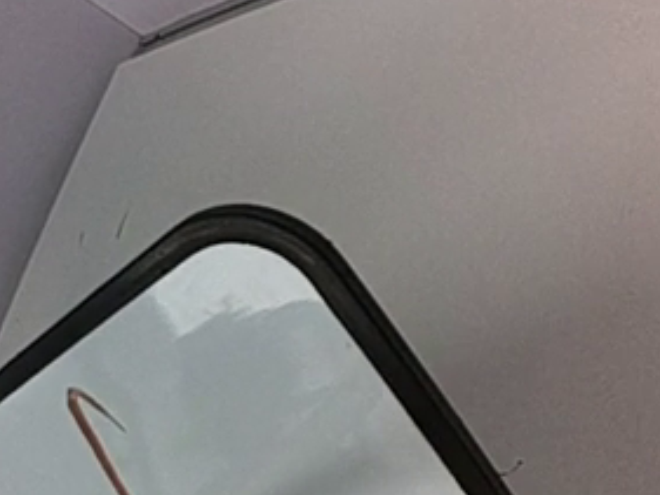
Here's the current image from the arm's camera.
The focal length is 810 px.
closer to camera (the spot at pixel 409,184 vs the spot at pixel 214,472) = spot at pixel 214,472
farthest of the spot at pixel 571,125 and the spot at pixel 73,102 = spot at pixel 73,102
Distance (the spot at pixel 217,381, the spot at pixel 398,409) (cm) = 3.3
the spot at pixel 581,224 range from camera (cm) = 32.1
the spot at pixel 217,381 depth (from camera) (cm) = 14.5
range to the spot at pixel 398,409 (cm) = 13.6
3D distance between the spot at pixel 581,224 and the spot at pixel 409,184 (cm) = 10.5
